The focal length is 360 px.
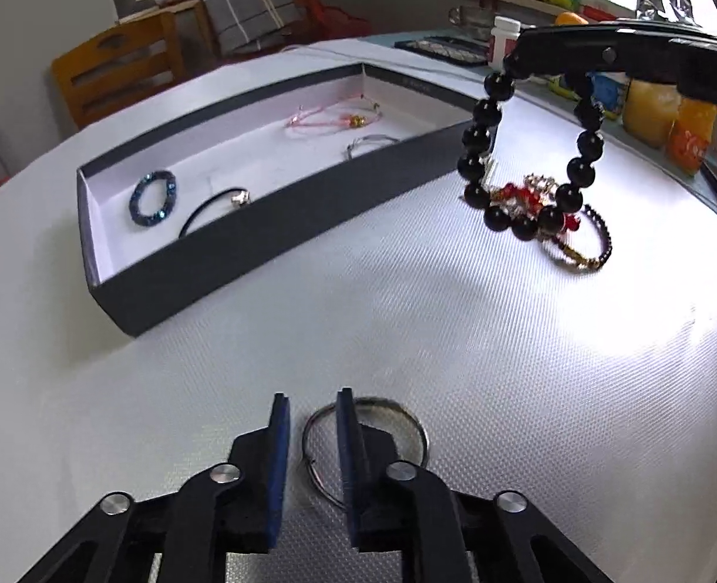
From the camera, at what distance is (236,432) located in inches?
5.14

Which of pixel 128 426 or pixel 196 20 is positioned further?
pixel 196 20

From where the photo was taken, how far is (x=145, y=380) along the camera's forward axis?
0.144 m

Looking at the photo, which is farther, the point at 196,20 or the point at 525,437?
the point at 196,20

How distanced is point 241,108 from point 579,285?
0.968 feet

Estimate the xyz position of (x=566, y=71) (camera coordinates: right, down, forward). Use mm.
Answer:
(84, -87, 106)

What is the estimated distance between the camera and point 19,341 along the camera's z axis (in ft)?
0.509

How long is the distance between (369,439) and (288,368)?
6.9 centimetres

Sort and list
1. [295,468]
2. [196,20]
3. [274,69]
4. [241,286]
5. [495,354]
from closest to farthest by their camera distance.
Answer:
[295,468] < [495,354] < [241,286] < [274,69] < [196,20]

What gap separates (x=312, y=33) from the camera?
1014mm

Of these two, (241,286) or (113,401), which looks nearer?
(113,401)

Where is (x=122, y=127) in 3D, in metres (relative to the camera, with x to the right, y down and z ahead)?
(-0.302, -0.226, 0.368)

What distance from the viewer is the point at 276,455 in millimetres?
85

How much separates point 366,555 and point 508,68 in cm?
19.8

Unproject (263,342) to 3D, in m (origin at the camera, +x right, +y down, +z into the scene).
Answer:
(-0.043, 0.023, 0.159)

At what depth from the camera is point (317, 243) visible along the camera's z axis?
20.1 cm

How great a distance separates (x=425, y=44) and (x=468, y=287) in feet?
1.867

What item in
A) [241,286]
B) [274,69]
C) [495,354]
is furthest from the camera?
[274,69]

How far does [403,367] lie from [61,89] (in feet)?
4.146

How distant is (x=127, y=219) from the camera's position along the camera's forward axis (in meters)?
0.222

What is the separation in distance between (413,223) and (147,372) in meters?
0.167

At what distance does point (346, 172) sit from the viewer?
7.30 inches

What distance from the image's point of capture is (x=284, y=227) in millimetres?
183
